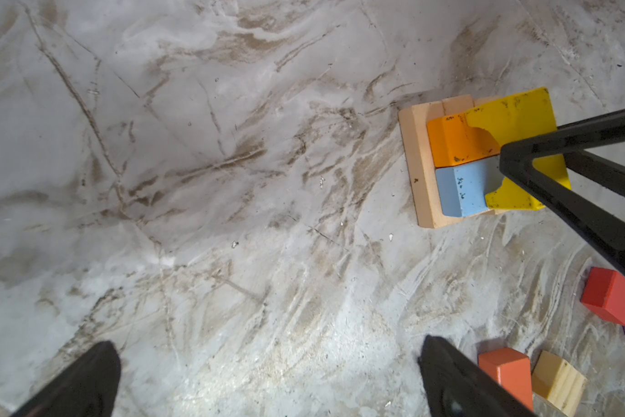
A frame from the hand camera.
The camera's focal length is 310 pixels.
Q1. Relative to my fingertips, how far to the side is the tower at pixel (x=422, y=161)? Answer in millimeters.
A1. right by 98 mm

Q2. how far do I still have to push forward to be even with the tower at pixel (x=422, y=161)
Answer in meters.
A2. 0.120 m

